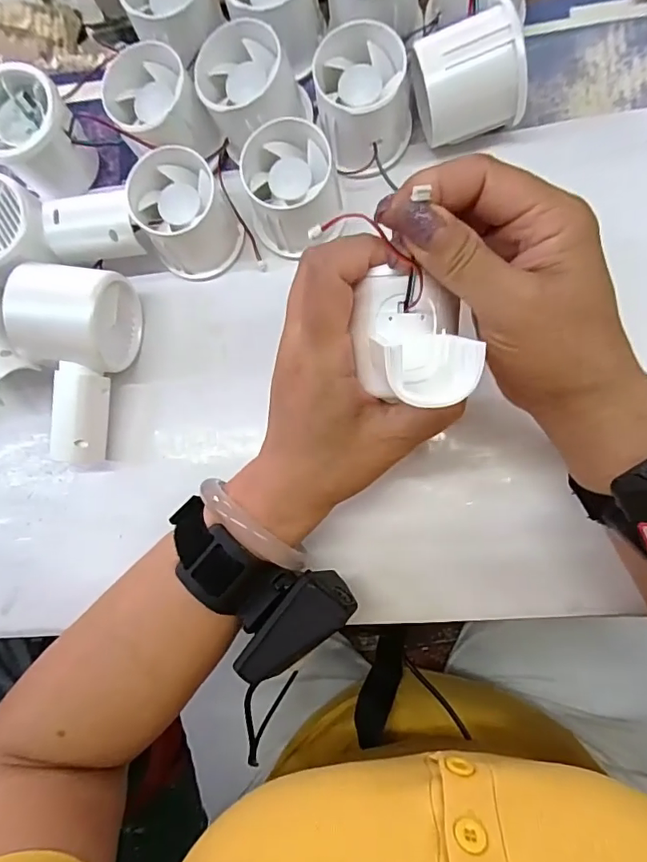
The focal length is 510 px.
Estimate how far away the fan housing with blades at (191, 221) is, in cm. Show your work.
Edge pixels: (150, 150), (215, 277)
Physical size ~ 8.5 cm
Apparent size = sqrt((215 - 150)**2 + (277 - 150)**2) = 143 px
Depth = focal length * physical size / apparent size = 510 * 8.5 / 143 = 30.3 cm
